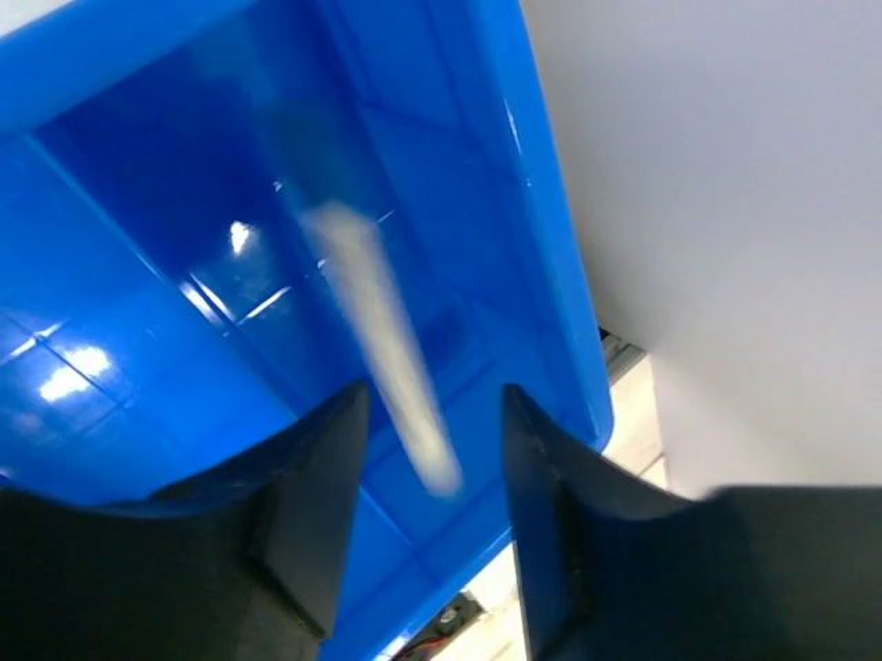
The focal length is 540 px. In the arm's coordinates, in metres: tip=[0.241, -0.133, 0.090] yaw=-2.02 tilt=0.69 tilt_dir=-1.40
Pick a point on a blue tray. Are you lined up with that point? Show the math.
Blue tray: at (172, 327)
Spot straight below the gripper: (360, 328)
Gap right in the image ≈ -0.054 m
Gap up in the image ≈ 0.003 m
Image right, in the arm's axes = (cos(yaw), sin(yaw)) = (cos(-2.02), sin(-2.02)) = (-0.434, -0.901)
Image up, in the arm's axes = (-sin(yaw), cos(yaw)) = (0.901, -0.434)
Move = gap right · image right + gap up · image up = -0.054 · (-0.434, -0.901) + 0.003 · (0.901, -0.434) = (0.026, 0.047) m
Target = tip + move = (0.241, -0.133) + (0.026, 0.047) = (0.267, -0.086) m
Length of the move = √(0.026² + 0.047²) = 0.054 m
Lined up (within 0.02 m)? 0.054 ≥ 0.02, so no
